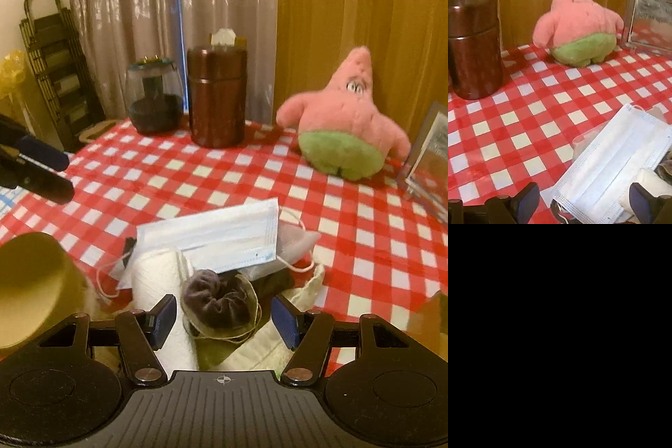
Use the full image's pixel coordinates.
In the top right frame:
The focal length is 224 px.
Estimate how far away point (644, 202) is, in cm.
10.8
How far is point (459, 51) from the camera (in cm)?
32.1
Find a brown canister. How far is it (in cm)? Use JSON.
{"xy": [472, 45], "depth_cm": 32.5}
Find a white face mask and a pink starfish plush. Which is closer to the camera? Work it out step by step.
White face mask: pixel (615, 164), depth ≈ 28.9 cm
Pink starfish plush: pixel (579, 21), depth ≈ 40.8 cm
Comparison: 28.9 < 40.8
Closer to the camera: white face mask
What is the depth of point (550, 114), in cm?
39.6
